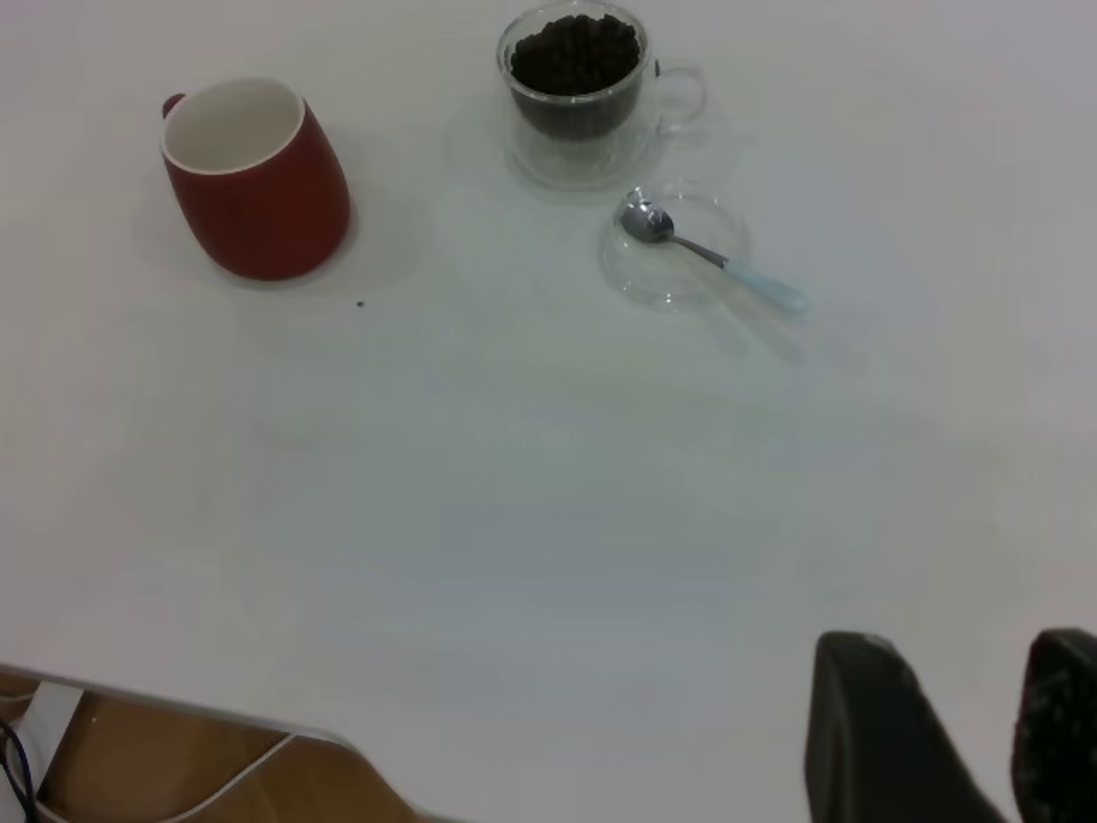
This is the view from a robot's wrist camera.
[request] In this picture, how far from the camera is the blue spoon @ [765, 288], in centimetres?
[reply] 57.1 centimetres
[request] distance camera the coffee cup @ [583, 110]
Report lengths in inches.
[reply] 22.6 inches
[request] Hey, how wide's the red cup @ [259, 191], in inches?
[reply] 3.5 inches
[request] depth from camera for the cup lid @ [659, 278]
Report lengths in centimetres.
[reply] 58.4 centimetres
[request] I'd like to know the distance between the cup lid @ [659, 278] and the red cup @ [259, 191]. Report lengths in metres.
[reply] 0.221 metres
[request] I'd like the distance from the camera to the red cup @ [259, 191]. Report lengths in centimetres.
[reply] 55.7 centimetres
